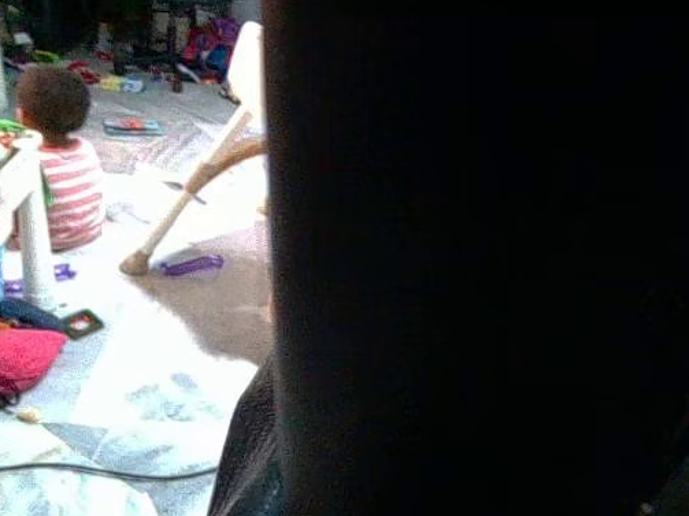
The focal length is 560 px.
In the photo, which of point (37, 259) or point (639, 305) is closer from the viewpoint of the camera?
point (639, 305)

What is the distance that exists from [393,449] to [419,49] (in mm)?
45

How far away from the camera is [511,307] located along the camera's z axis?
57mm

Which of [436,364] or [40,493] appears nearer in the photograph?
[436,364]

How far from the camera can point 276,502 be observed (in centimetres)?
7.2

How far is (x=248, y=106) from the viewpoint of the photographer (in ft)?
3.667

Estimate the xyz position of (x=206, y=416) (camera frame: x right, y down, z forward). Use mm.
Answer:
(-272, 312, 1089)

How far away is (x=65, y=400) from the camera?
1054mm

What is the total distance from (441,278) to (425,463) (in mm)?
25

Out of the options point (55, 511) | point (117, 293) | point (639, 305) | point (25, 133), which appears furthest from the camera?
point (117, 293)

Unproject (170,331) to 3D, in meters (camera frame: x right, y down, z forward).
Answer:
(-0.397, 0.169, 1.262)

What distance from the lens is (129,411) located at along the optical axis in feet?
3.487

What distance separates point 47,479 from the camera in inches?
36.26

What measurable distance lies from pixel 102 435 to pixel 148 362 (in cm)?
20.0

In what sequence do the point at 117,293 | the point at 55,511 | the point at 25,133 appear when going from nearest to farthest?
the point at 55,511 < the point at 25,133 < the point at 117,293

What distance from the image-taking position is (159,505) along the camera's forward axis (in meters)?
0.923

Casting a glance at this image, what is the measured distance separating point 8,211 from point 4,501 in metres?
0.483

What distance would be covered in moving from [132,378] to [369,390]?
1174 mm

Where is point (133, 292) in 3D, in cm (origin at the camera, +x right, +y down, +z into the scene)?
(-51.7, 8.3, 134.9)

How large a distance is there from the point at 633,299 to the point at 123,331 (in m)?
1.299

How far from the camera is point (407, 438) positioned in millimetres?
66

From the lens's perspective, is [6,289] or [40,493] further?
[6,289]

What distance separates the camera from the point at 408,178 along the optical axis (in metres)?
0.054
